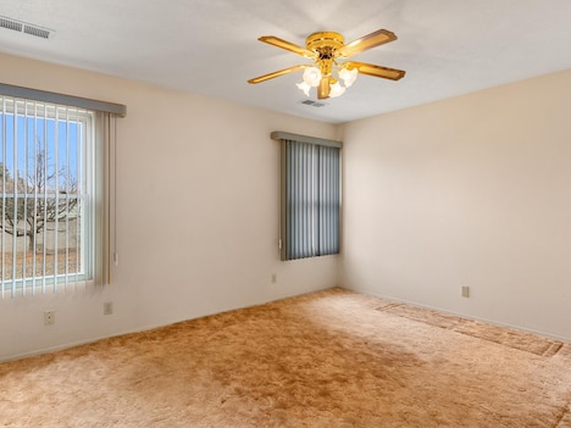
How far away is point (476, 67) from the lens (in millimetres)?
3322

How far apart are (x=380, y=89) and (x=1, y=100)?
3.47 m

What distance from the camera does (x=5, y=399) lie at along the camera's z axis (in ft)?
8.33

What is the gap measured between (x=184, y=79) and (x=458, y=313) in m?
3.97

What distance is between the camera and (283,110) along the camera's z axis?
489cm

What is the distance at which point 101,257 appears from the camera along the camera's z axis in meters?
3.57

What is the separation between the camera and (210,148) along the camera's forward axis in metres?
4.34

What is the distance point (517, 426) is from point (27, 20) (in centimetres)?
409

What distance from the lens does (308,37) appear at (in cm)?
270

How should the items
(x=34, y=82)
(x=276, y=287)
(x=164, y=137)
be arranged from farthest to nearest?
(x=276, y=287)
(x=164, y=137)
(x=34, y=82)

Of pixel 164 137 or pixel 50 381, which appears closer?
pixel 50 381

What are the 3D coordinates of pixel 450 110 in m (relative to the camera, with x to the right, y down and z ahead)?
(1.95, -1.22, 4.27)

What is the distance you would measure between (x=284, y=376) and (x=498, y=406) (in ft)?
4.74

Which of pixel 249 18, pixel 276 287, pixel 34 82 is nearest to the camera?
pixel 249 18

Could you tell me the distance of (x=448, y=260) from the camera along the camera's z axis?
14.3ft

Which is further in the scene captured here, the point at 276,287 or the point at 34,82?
the point at 276,287

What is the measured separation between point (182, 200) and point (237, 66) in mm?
1593

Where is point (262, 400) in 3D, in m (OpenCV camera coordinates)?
(-0.15, 1.23, 2.48)

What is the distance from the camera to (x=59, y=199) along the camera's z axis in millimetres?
3319

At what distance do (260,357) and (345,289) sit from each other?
266cm

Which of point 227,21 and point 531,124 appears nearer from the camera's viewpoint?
point 227,21

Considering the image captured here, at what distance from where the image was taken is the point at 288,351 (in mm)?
3292

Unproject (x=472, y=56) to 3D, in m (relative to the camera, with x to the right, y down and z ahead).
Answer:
(1.60, -1.34, 3.08)
